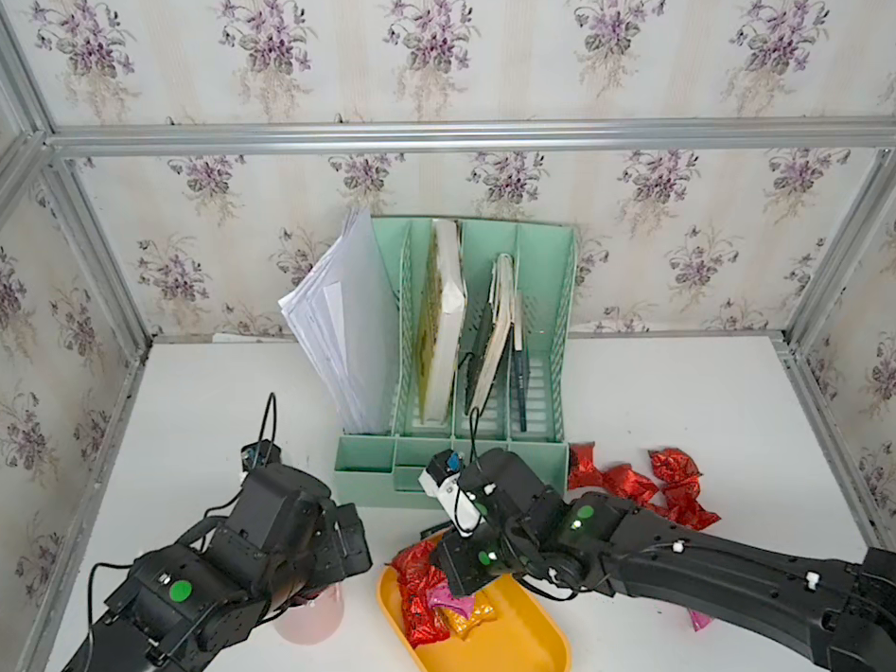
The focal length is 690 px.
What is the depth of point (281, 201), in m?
1.075
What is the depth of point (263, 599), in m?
0.518
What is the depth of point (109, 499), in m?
1.033
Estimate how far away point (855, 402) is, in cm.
113.8
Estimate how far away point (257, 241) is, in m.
1.132
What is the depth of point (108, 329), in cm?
118.4
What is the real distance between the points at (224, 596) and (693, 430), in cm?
84.5
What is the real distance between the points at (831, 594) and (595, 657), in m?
0.452
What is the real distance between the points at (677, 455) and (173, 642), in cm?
78.1
